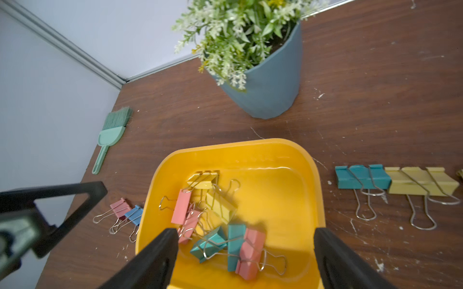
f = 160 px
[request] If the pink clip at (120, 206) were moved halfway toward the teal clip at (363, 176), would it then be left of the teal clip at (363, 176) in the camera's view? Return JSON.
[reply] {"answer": "yes"}
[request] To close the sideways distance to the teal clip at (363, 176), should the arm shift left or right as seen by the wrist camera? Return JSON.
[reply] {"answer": "right"}
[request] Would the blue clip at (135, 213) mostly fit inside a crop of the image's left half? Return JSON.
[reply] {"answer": "yes"}
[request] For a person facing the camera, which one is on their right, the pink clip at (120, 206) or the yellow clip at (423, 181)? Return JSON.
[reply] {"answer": "the pink clip"}
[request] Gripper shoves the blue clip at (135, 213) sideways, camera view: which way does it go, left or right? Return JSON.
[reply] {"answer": "left"}
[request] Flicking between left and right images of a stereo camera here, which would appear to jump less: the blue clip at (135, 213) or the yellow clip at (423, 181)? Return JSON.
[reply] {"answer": "the blue clip"}
